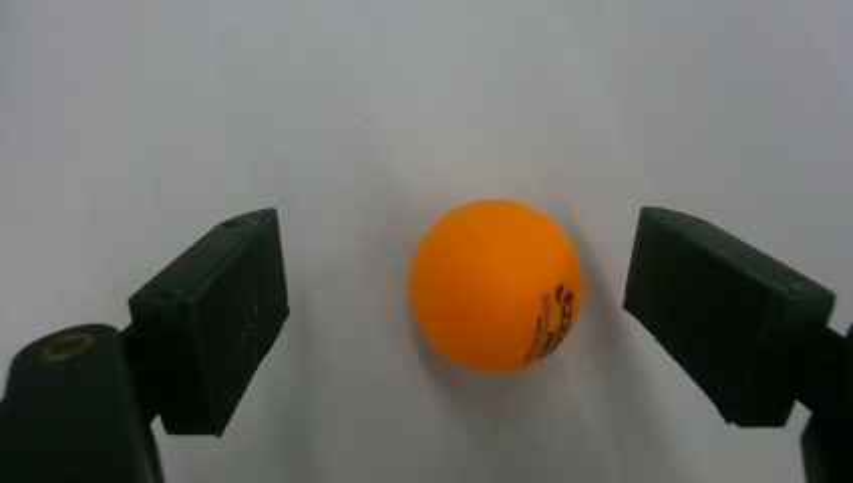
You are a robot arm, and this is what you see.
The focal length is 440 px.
The true width of the ball near (x=495, y=284) is 1.5 inches.
Along the camera's viewing axis, the ball near (x=495, y=284) is 3.4 inches out.
